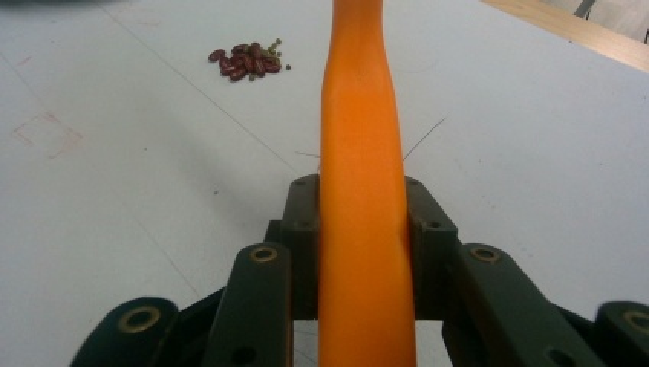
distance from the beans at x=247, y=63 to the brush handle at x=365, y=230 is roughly 23 centimeters
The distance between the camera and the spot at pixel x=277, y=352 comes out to 5 centimeters.
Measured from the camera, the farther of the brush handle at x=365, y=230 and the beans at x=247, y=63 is the beans.
